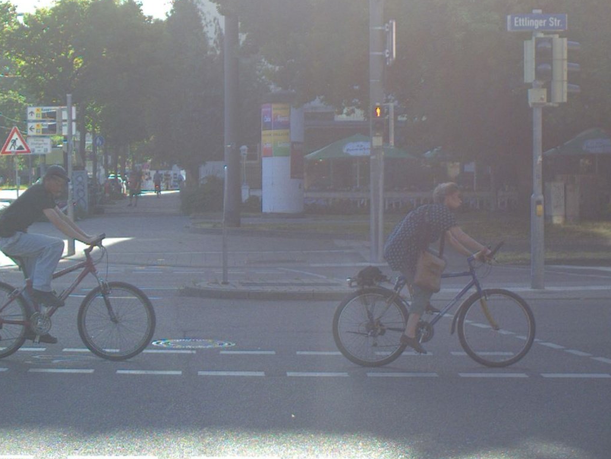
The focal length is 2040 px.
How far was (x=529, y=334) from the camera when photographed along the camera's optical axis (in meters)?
20.3

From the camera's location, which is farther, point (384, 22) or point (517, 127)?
point (517, 127)

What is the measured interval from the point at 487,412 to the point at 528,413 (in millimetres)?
293

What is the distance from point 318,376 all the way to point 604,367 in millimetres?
2583

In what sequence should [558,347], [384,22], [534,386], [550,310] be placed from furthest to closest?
[384,22] > [550,310] > [558,347] > [534,386]

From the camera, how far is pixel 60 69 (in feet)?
259

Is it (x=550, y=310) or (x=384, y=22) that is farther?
(x=384, y=22)

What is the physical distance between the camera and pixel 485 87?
47.9m

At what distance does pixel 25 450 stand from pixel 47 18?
66638 millimetres

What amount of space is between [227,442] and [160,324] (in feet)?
29.2

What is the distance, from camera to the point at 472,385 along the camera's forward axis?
15.9m

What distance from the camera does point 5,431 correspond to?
12718 millimetres

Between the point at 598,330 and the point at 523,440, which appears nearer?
the point at 523,440

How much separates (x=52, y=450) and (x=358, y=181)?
65.9 m

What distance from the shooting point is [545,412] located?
46.9ft

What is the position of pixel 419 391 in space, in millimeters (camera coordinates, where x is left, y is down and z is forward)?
(-863, 1213, 15456)

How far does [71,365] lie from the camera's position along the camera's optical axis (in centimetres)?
1693

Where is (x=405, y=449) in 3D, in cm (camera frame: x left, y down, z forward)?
(-59, 130, 1214)

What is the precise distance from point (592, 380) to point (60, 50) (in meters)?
61.3

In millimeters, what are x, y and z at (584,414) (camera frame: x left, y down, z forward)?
(-1934, 1275, 14251)

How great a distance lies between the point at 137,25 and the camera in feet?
249

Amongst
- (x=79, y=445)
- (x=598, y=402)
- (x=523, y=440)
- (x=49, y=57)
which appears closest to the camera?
(x=79, y=445)

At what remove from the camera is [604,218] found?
5394 cm
